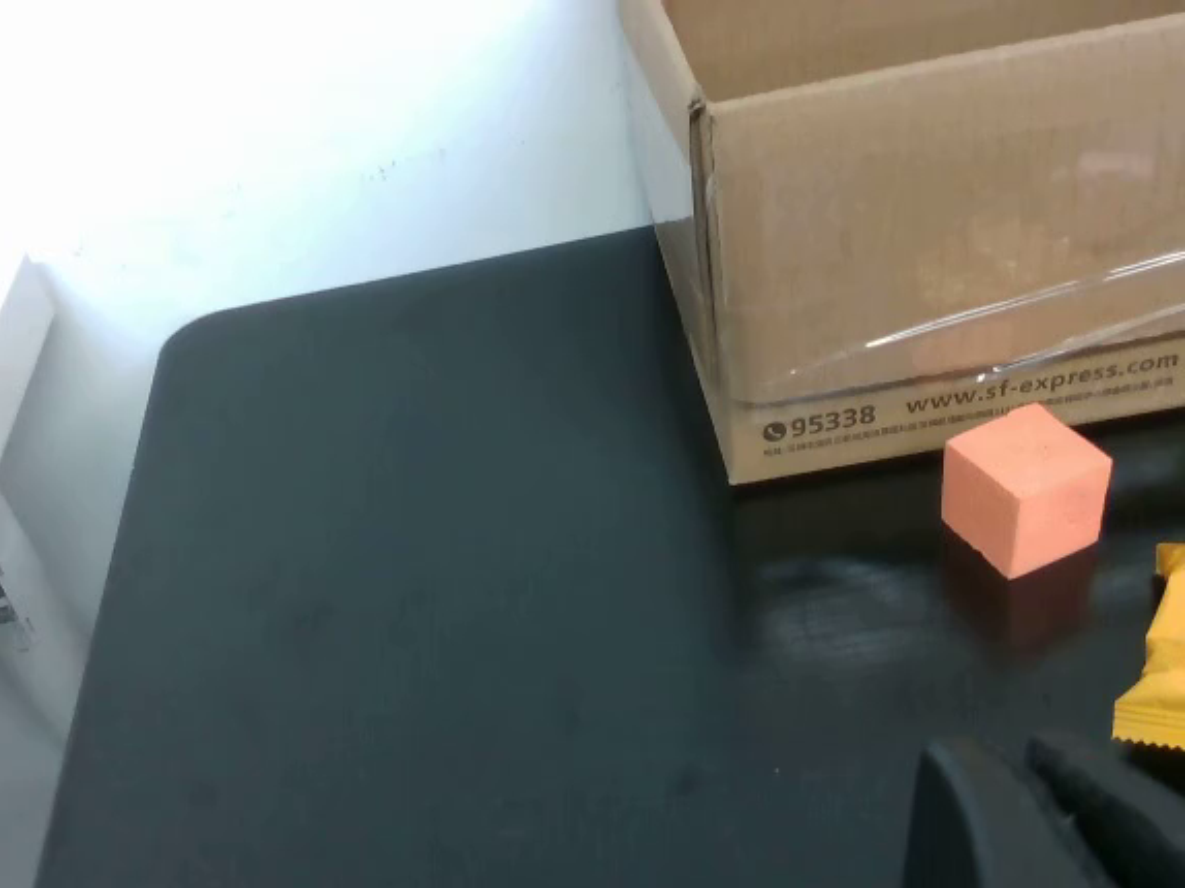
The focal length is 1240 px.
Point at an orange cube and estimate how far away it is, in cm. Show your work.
Pixel: (1025, 486)
Opposite edges: (949, 524), (1103, 454)
Size in the image = √((1103 - 949)² + (524 - 454)²) = 169 px
Actual size ≈ 5.4 cm
Distance = focal length · actual size / size in the image = 1240 · 5.4 / 169 = 39.6 cm
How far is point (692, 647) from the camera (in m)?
0.417
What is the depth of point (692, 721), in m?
0.394
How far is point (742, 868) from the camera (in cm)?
35.2
